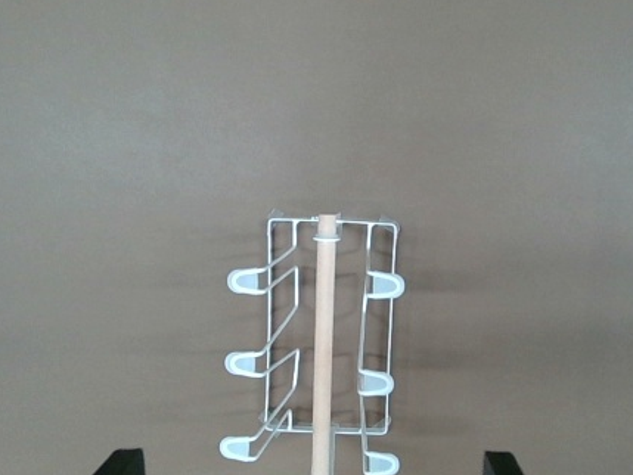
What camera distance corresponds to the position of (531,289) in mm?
595

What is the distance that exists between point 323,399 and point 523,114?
357 millimetres

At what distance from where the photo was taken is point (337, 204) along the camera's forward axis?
60.2cm

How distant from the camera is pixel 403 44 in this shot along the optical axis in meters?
0.586

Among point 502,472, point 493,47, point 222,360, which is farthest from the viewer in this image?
point 222,360

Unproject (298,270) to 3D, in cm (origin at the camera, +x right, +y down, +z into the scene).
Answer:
(-1.8, 3.6, 60.8)

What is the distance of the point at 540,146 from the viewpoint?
584 millimetres

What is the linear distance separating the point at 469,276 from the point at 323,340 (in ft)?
0.767

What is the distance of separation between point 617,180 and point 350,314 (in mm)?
313

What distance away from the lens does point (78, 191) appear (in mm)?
618

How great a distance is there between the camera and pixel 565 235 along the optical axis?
589mm

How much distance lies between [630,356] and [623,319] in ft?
0.139

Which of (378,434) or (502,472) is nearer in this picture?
(502,472)

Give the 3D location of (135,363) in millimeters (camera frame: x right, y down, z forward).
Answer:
(-198, 138, 628)

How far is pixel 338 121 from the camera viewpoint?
1.954 ft

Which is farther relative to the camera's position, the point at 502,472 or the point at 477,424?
the point at 477,424

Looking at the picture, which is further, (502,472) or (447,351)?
(447,351)

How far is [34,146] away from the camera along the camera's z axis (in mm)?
617

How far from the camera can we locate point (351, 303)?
0.606 meters

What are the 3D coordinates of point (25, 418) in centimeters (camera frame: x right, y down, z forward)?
(-32.3, 20.1, 64.1)

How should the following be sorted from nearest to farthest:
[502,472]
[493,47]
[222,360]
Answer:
[502,472], [493,47], [222,360]

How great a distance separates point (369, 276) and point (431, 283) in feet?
0.560

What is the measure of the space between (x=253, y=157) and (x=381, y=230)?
0.154 meters
